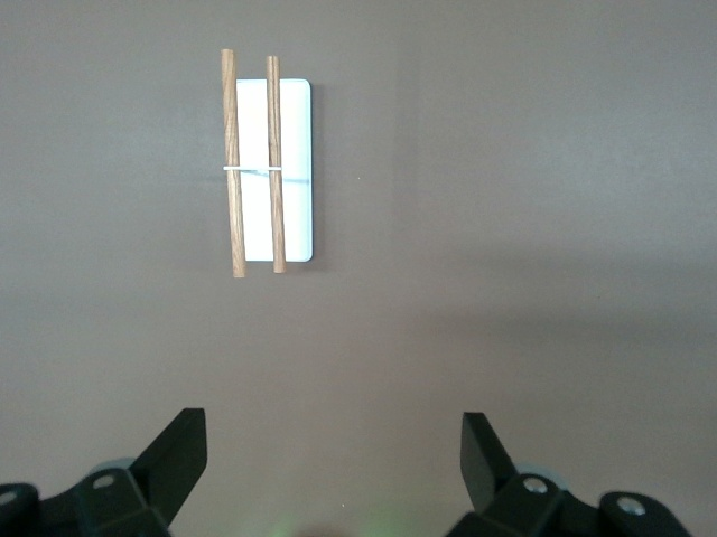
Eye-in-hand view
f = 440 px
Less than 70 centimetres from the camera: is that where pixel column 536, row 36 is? yes
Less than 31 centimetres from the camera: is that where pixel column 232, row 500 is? no
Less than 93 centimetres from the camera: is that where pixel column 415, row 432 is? yes
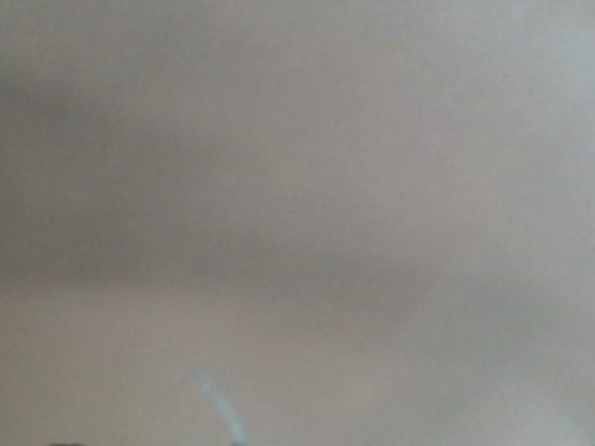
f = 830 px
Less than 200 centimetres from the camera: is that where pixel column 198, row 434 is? yes
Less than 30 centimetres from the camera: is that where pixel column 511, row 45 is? no
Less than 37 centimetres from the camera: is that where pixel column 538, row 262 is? no
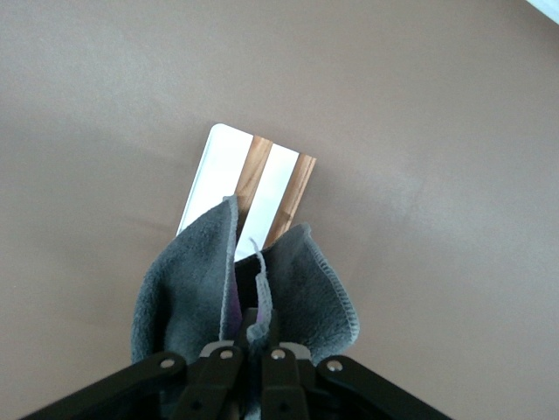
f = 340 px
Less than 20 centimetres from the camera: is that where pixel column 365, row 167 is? no
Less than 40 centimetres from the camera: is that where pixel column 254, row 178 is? yes
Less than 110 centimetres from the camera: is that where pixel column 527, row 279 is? yes
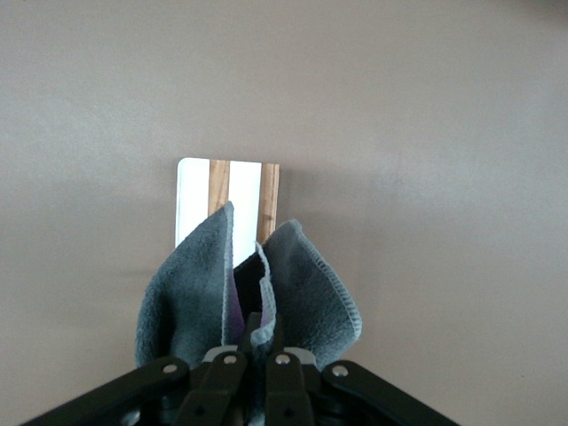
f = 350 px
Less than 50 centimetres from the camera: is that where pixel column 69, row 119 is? yes
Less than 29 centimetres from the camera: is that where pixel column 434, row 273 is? no
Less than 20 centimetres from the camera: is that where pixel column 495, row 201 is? no
